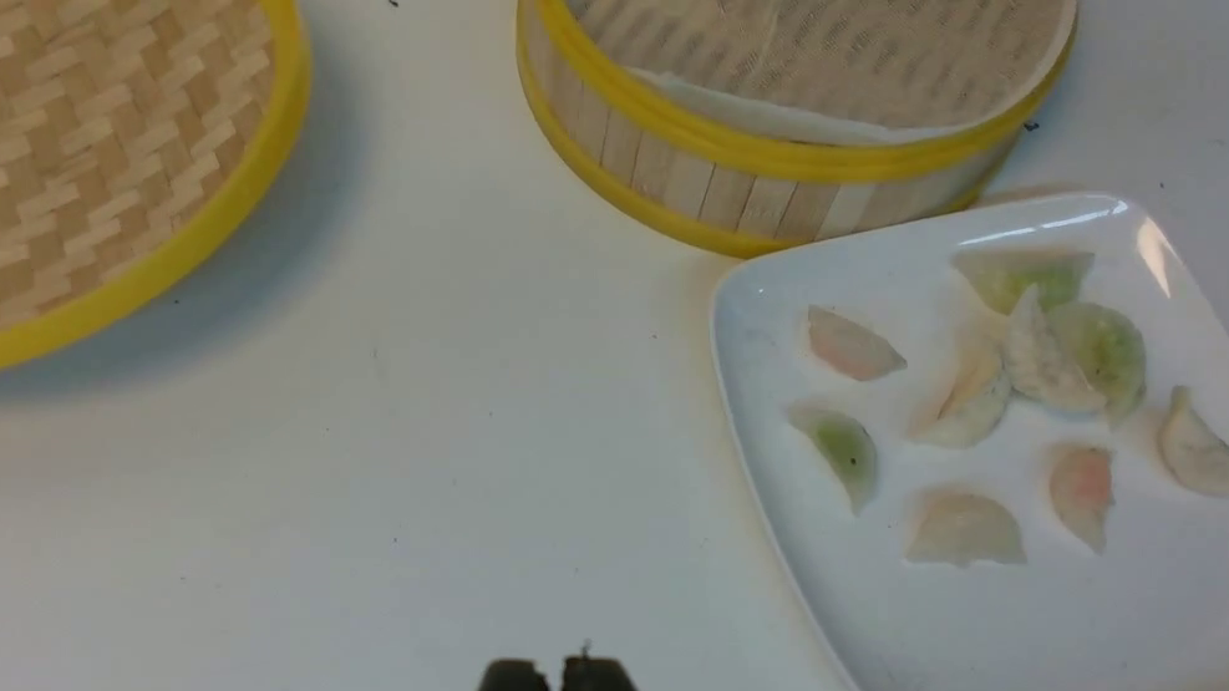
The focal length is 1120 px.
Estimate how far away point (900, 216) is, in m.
0.52
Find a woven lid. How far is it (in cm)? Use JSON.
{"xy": [847, 72], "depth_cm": 55.3}
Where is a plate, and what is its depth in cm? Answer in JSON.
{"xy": [1007, 661], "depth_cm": 45.3}
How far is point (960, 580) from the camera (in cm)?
46.6
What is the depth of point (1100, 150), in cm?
58.3
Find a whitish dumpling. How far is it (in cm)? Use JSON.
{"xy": [858, 352], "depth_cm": 50.7}
